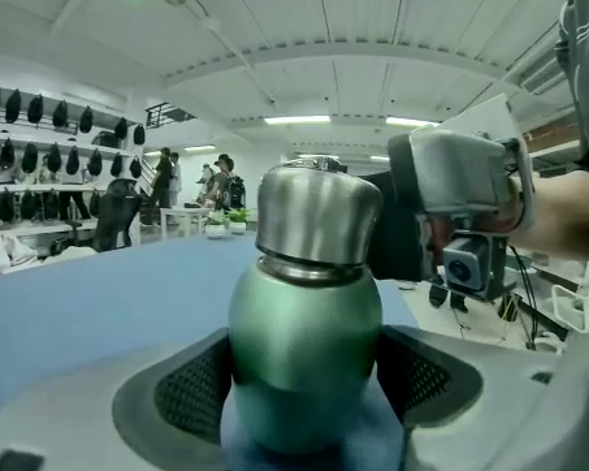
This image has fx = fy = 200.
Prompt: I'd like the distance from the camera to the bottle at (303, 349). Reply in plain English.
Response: Somewhere near 0.07 metres.

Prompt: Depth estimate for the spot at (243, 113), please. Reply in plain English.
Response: Looks like 3.89 metres.

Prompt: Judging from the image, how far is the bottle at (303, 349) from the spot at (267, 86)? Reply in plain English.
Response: Around 3.78 metres.

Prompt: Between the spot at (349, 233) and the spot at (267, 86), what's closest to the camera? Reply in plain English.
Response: The spot at (349, 233).

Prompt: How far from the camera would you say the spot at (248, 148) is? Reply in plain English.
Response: About 5.15 metres.

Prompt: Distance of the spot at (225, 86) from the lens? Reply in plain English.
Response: Somewhere near 2.79 metres.

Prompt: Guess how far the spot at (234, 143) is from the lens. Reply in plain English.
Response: Looks like 5.16 metres.

